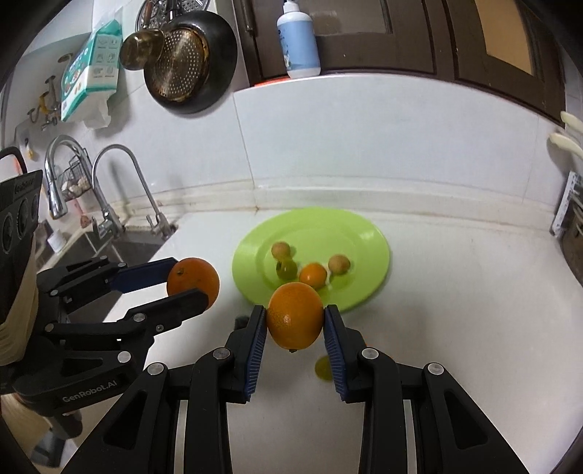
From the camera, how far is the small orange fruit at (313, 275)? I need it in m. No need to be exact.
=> about 0.25 metres
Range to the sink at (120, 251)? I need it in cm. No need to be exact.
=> about 46 centimetres
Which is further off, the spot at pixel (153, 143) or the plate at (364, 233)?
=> the spot at pixel (153, 143)
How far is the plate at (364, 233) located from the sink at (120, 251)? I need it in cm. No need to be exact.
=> about 58 centimetres
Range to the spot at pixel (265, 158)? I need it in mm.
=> about 389 millimetres
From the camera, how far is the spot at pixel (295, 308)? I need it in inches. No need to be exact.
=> about 4 inches
